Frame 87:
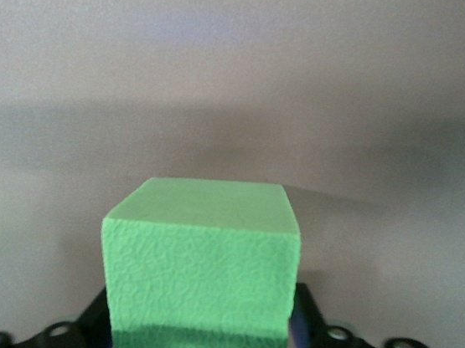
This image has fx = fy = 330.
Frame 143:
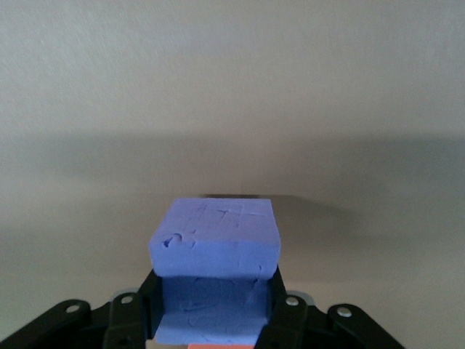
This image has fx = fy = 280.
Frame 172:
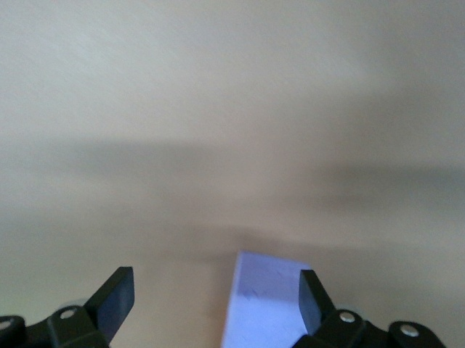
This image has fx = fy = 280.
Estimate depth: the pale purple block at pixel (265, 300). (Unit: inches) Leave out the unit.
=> 7.7
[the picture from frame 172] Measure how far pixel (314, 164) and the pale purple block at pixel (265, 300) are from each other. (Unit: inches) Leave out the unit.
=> 4.3
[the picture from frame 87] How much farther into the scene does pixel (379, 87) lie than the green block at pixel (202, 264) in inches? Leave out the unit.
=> 1.3
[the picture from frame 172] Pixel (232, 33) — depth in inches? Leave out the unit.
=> 8.2
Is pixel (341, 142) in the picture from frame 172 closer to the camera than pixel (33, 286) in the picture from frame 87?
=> No.
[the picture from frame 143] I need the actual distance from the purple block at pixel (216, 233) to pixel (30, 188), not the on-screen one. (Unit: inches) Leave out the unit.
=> 6.6
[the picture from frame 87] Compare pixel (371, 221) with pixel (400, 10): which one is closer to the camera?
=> pixel (400, 10)
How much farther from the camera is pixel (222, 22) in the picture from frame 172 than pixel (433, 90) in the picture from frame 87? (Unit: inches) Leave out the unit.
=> 3.1
